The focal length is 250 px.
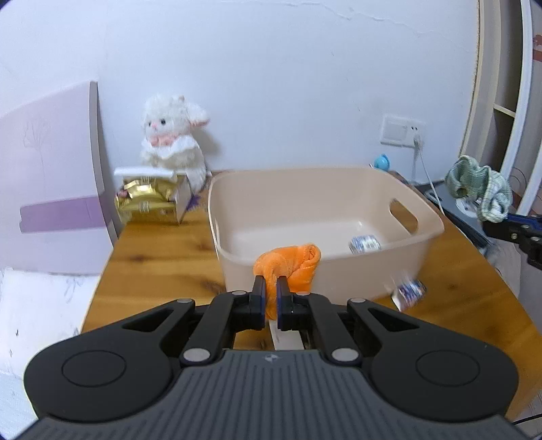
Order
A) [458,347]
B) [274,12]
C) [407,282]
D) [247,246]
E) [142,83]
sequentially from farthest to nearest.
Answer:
[142,83] > [274,12] > [247,246] > [407,282] > [458,347]

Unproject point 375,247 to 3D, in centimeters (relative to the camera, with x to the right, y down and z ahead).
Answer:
(16.4, 4.3, 37.7)

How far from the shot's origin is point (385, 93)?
589 millimetres

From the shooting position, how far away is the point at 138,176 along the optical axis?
43.1 cm

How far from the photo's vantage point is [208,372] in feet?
0.171

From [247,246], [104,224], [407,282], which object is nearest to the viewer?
[407,282]

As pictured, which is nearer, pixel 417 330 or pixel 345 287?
pixel 417 330

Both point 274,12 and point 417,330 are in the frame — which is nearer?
point 417,330

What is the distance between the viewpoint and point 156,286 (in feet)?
1.067

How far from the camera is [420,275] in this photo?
358 millimetres

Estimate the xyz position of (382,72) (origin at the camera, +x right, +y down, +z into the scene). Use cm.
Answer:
(30.1, -40.2, 55.2)

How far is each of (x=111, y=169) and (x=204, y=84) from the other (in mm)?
341

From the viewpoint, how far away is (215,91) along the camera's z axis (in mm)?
535

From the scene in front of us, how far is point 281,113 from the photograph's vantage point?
59.3 cm

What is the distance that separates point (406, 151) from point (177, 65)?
69.9 centimetres

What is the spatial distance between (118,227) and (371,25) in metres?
0.880

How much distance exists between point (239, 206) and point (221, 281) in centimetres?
12.0

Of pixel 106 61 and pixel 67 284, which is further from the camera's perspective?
pixel 67 284

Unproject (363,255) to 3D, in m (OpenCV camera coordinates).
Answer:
(0.087, 0.034, 0.230)

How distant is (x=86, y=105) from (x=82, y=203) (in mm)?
245

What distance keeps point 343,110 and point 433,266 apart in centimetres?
45.1

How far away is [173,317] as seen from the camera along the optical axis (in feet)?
0.259

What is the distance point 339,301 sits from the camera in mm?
281
